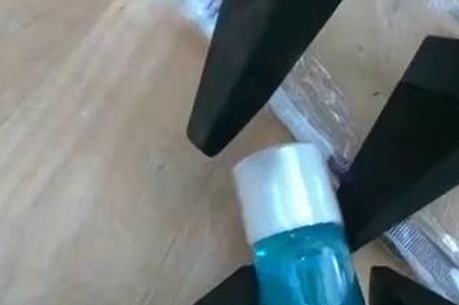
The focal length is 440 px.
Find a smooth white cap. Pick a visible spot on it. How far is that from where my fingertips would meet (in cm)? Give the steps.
Where the fingertips would meet: pixel (311, 281), depth ≈ 11.0 cm
Smooth white cap: pixel (286, 195), depth ≈ 9.7 cm
Ahead = object depth − fingertip depth = 9.7 − 11.0 = -1.3 cm
Right of the fingertips ≈ -0.7 cm
Down from the fingertips ≈ -2.1 cm
Straight-line distance = √(ahead² + right² + down²) = √((-1.3)² + (-0.7)² + (-2.1)²) = 2.6 cm
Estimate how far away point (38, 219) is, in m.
0.097
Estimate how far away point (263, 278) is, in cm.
9.5
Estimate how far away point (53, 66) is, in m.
0.108
